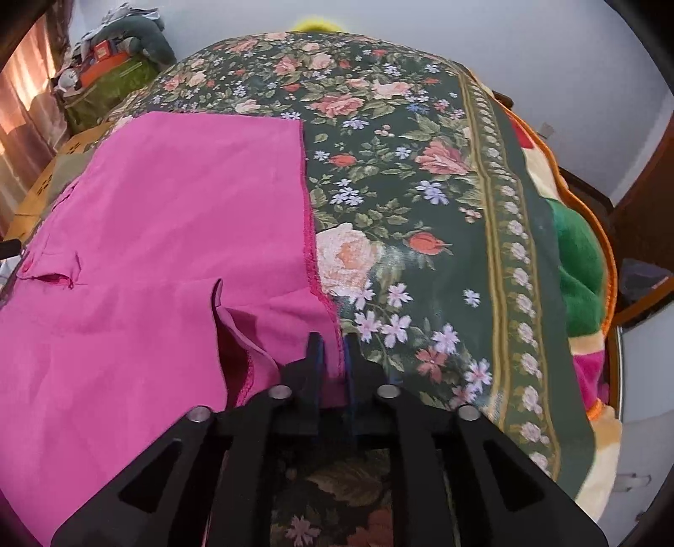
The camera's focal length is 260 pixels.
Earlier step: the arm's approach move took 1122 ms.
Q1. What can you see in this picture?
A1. A pink garment, a dark green floral cover, a colourful blanket underneath, a curtain, some piled items in a corner, a pale wall and black gripper fingers.

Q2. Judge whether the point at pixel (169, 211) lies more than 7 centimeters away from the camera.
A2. Yes.

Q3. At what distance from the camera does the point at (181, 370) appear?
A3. 10.1 centimeters.

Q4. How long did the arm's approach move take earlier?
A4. 1122 ms

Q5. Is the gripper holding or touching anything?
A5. It's at the pink fabric's edge; a firm grip isn't clear.

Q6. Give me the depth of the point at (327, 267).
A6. 14.7 centimeters.

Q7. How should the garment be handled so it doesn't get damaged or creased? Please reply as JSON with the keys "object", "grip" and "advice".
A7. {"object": "pink garment", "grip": "gentle pinch at an edge", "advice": "Lift slowly, avoid pulling on the seams, and smooth out creases before folding."}

